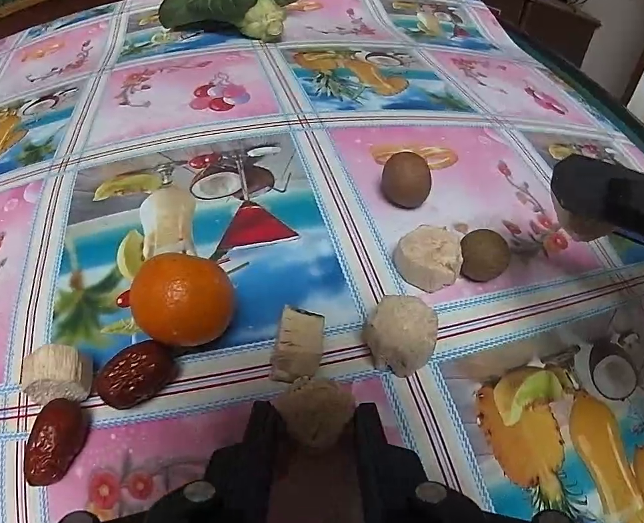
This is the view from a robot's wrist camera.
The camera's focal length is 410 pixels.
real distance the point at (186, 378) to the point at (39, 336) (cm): 7
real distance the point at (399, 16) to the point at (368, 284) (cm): 40
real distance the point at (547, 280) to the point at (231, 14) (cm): 33
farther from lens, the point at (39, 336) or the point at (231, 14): point at (231, 14)
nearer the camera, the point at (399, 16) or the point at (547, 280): point at (547, 280)
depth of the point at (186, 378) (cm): 13
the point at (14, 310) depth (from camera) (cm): 14
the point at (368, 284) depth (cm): 16
